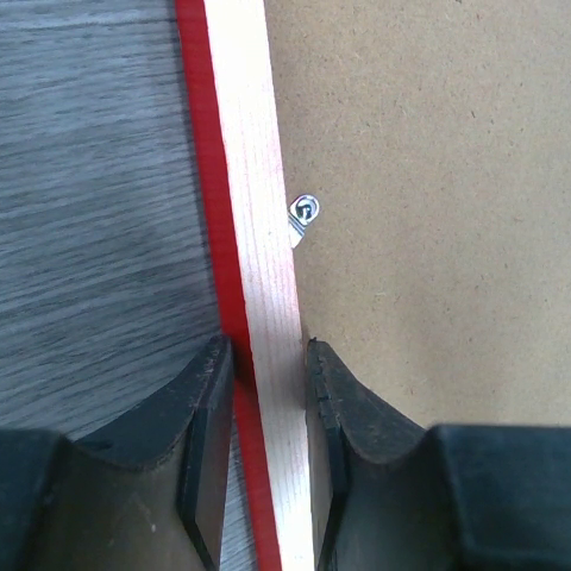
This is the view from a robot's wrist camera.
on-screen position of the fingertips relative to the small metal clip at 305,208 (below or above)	below
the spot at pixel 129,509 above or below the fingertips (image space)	below
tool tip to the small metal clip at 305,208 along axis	0.032 m
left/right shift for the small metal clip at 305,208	right 0.011 m
